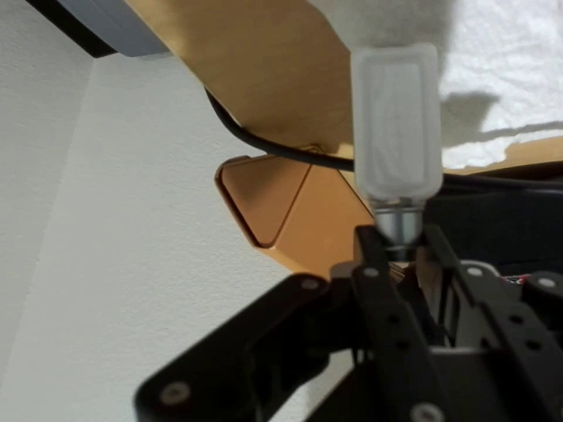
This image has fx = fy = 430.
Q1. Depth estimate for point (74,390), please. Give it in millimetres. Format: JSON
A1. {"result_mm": 854}

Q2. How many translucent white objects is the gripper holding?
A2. just one

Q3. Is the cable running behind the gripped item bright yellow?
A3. No, the cable is black.

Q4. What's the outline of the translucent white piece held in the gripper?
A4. rounded rectangle

